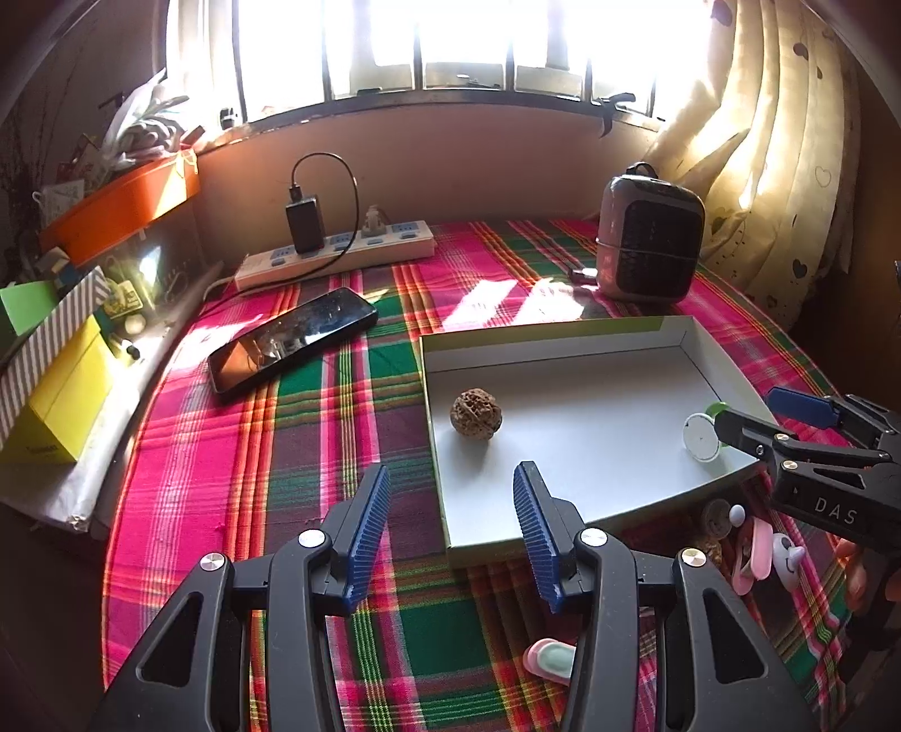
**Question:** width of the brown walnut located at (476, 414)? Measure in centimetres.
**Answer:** Around 3.0 centimetres across.

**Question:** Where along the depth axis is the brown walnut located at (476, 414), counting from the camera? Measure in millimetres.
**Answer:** 193 millimetres or so.

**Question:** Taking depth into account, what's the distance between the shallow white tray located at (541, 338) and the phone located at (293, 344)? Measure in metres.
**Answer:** About 0.197 metres, straight-line.

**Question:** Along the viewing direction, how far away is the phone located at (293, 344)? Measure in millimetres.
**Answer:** 267 millimetres or so.

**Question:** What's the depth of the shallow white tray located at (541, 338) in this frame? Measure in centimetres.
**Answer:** It's about 24.2 centimetres away.

